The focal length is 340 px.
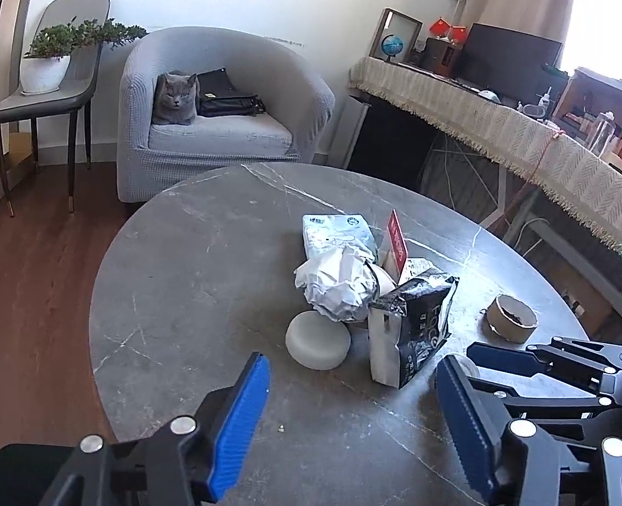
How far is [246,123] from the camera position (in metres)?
1.095

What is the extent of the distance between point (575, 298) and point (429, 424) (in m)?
1.150

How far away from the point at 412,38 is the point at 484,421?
6.488 feet

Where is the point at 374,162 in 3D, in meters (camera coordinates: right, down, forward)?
(0.318, -0.467, 1.677)

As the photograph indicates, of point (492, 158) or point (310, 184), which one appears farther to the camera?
point (492, 158)

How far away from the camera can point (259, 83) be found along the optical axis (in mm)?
1261

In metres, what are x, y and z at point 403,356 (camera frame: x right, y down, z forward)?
(0.051, 0.057, 0.178)

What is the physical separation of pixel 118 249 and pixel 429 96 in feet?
4.233

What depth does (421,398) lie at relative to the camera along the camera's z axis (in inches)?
7.46

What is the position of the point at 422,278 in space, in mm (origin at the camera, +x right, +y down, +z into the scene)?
(67, 15, 196)

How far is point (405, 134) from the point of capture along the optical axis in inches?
63.66

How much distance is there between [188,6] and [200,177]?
136.3 cm

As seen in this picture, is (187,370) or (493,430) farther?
(187,370)

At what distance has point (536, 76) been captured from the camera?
103.3 centimetres

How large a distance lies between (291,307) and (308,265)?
1.54 inches

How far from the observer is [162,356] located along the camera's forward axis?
17.3cm

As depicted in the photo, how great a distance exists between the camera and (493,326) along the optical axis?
26.4 centimetres

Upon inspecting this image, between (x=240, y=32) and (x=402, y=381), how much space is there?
158.6 centimetres

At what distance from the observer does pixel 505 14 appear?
119.2 centimetres

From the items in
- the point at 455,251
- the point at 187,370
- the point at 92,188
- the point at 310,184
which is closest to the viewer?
the point at 187,370

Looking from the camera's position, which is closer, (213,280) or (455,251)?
(213,280)

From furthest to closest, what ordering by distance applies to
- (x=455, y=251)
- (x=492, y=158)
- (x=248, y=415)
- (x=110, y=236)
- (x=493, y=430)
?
(x=110, y=236) > (x=492, y=158) > (x=455, y=251) > (x=248, y=415) > (x=493, y=430)

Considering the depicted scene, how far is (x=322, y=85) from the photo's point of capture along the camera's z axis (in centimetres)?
107.2
